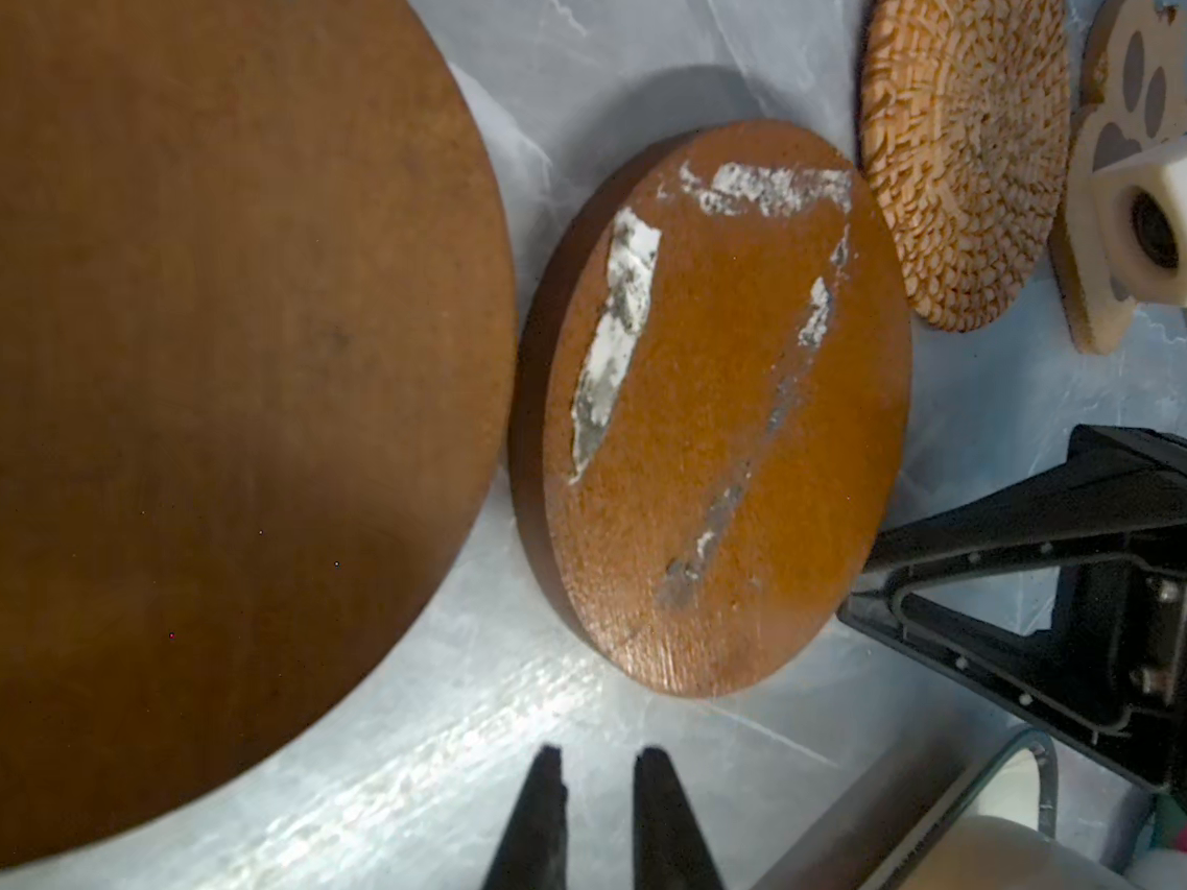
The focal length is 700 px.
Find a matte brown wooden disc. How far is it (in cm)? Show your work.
Pixel: (714, 369)
Edge pixels: (674, 692), (746, 123)
Size in the image = √((746 - 674)² + (692 - 123)²) = 574 px
Real size ≈ 10.2 cm
Depth = focal length × real size / size in the image = 700 × 10.2 / 574 = 12.4 cm
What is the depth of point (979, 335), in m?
0.219
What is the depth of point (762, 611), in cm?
15.1
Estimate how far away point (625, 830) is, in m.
0.151
